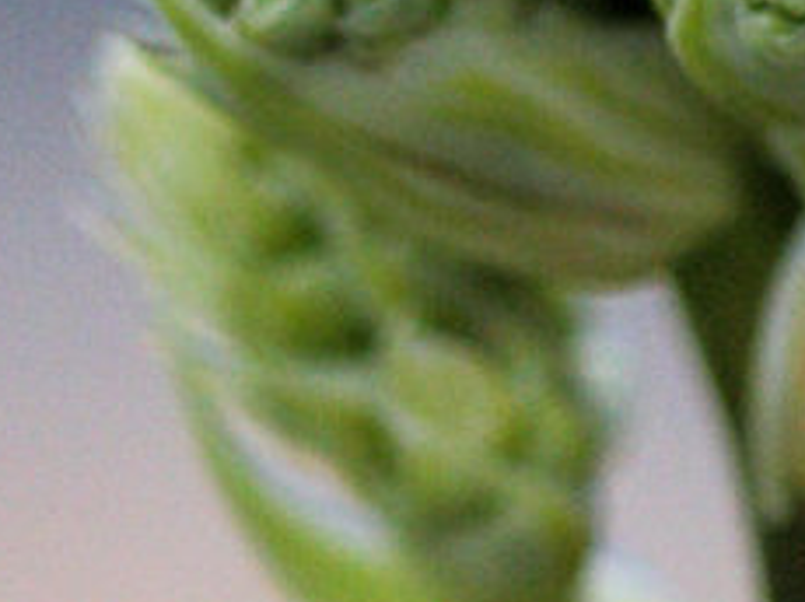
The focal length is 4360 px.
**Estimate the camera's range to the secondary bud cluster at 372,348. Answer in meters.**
I'd say 0.167 meters.

